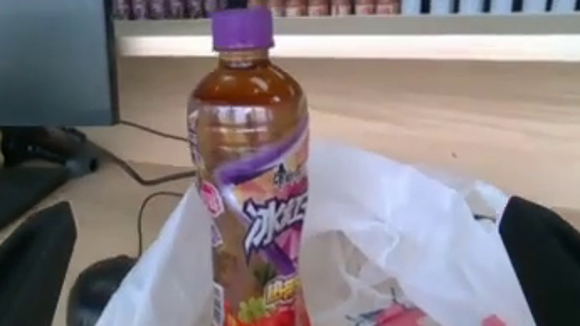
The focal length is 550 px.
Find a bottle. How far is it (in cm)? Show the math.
Location: (247, 116)
Opposite edges: (202, 199), (306, 197)
Span in pixels = sqrt((306 - 202)^2 + (199 - 197)^2) = 104 px
Actual span: about 5.6 cm
Depth = focal length * actual span / span in pixels = 550 * 5.6 / 104 = 29.6 cm
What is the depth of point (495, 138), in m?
0.54
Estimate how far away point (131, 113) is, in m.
0.70
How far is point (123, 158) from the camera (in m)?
0.74
